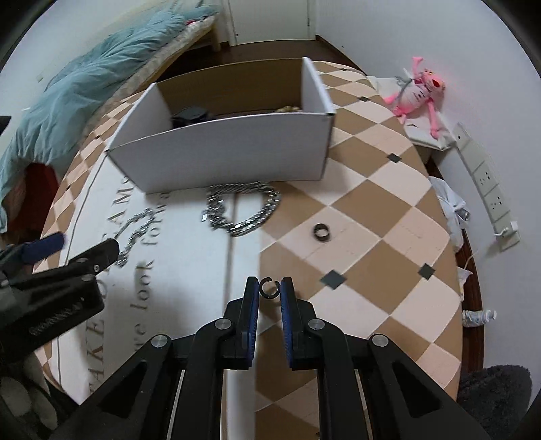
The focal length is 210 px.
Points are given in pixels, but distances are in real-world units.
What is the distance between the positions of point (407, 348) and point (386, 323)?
0.03 metres

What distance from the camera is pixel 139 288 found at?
0.489ft

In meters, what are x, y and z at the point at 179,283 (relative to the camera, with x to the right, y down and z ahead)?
(-0.070, 0.042, 0.149)

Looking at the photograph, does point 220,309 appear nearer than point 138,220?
Yes

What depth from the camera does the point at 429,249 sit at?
140 millimetres

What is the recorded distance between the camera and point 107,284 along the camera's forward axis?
0.498 feet

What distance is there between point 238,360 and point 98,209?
0.25 m

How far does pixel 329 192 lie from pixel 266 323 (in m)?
0.12

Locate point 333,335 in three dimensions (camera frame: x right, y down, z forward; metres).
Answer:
(0.025, 0.041, 0.071)

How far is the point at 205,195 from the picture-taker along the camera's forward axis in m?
0.18

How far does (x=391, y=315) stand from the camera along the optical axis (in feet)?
0.41

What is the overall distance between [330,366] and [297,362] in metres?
0.01

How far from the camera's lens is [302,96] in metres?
0.21

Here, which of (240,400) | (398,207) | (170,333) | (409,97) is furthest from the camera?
(409,97)

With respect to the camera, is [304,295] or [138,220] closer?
[304,295]

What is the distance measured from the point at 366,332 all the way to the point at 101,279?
23.8 cm

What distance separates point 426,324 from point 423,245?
67 mm

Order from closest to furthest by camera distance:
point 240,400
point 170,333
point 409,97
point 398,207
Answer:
point 240,400 → point 170,333 → point 398,207 → point 409,97

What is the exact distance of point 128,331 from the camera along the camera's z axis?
134mm

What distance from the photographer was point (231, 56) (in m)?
1.42

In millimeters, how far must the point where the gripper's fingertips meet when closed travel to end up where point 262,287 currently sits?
13

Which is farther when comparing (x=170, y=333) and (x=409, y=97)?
(x=409, y=97)

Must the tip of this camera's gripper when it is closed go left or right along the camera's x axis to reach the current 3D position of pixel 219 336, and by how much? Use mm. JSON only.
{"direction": "left", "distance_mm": 20}

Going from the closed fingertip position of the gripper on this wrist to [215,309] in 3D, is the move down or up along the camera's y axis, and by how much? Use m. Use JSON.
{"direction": "down", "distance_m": 0.021}

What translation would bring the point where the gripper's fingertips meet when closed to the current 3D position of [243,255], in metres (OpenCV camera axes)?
(-0.020, -0.018, 0.026)

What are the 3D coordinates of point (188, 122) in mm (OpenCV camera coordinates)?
(-69, -92, 152)

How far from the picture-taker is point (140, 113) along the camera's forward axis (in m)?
0.16
